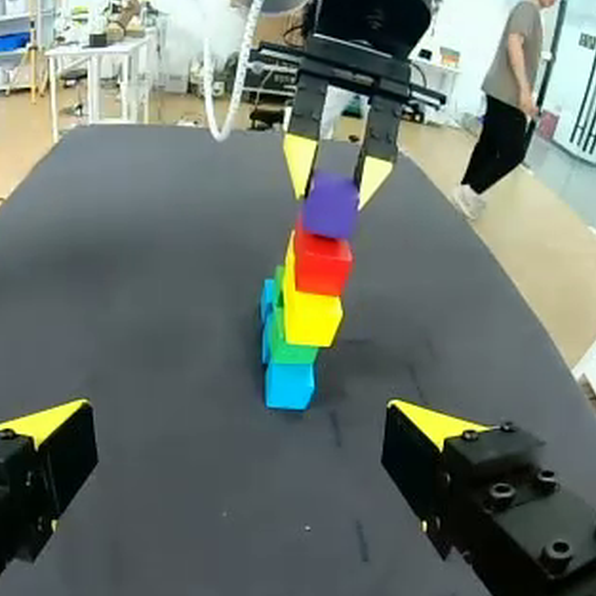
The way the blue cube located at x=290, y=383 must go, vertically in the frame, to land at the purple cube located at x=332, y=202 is up.
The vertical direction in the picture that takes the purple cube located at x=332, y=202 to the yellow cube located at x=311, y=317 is down.
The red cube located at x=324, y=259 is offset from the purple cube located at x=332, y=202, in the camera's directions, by 5mm left, 34mm down and 1mm forward.
